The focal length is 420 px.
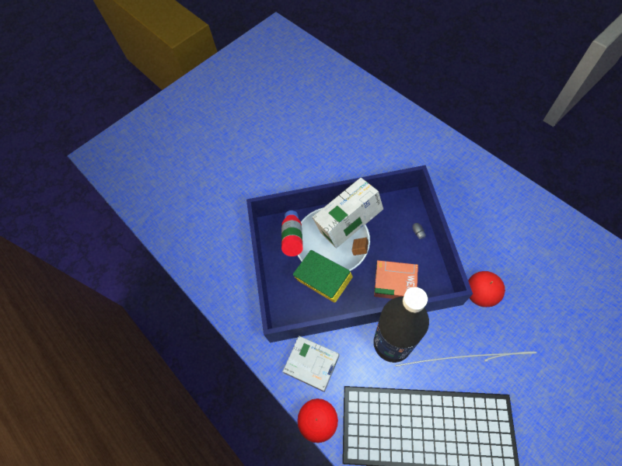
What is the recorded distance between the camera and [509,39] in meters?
2.25

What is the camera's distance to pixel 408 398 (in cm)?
76.8

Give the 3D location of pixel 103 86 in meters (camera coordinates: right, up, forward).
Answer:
(-1.148, 0.812, 2.316)

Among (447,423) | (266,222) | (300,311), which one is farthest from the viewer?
(266,222)

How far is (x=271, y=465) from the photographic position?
4.754 ft

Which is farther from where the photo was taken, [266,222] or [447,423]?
[266,222]

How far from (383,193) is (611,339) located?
1.752ft

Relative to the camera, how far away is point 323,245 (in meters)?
0.93

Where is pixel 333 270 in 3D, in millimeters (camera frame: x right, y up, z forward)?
(44, -72, 802)

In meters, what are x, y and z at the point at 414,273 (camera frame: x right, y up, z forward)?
(0.212, -0.084, 0.856)

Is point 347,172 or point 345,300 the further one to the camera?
point 347,172

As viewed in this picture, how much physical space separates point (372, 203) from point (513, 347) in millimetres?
390

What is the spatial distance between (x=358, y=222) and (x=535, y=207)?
41.3 cm

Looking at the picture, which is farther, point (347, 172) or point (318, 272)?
point (347, 172)

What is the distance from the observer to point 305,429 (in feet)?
2.36

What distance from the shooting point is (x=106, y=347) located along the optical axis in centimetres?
116.7

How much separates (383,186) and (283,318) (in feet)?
1.22

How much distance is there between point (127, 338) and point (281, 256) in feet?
2.65

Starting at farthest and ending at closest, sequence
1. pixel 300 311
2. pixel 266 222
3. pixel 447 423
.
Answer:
1. pixel 266 222
2. pixel 300 311
3. pixel 447 423

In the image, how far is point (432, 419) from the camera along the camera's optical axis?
2.471ft

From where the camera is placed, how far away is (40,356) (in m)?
0.80

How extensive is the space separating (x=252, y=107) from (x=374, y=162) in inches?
14.55

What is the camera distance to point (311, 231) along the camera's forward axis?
36.51 inches
